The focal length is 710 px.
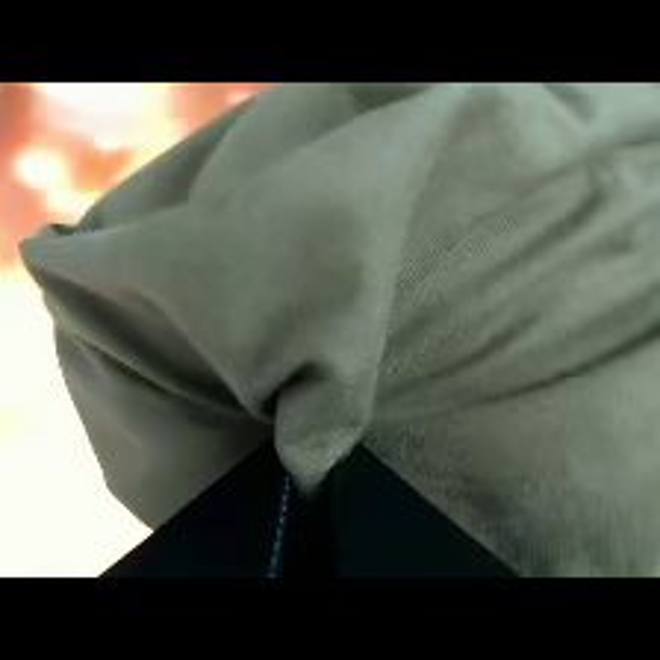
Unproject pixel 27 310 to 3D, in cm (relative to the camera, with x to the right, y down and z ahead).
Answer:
(-8.4, -0.9, 21.3)

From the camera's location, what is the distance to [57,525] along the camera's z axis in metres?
0.20

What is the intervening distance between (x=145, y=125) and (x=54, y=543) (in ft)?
0.43

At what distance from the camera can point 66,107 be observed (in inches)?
8.98

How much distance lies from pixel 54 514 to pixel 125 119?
124 mm

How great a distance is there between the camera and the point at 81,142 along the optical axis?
8.88 inches

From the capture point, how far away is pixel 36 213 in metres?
0.22

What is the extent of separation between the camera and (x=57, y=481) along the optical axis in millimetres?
200

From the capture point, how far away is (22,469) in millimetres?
201

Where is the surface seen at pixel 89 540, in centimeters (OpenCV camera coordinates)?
(-6.0, 5.5, 19.5)

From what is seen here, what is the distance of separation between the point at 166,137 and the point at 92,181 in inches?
1.07

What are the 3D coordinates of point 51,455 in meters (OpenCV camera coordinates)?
(-0.073, 0.033, 0.202)

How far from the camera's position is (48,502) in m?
0.20

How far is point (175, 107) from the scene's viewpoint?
228mm

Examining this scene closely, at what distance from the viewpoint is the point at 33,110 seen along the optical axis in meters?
0.23
